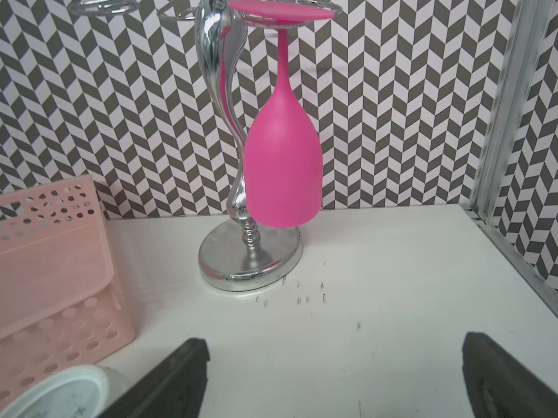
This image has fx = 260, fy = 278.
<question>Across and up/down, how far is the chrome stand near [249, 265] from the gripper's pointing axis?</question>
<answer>left 9.0 centimetres, then down 13.9 centimetres</answer>
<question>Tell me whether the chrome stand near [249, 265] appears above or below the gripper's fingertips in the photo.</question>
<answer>above</answer>
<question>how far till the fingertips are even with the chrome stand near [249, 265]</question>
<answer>19.9 centimetres</answer>
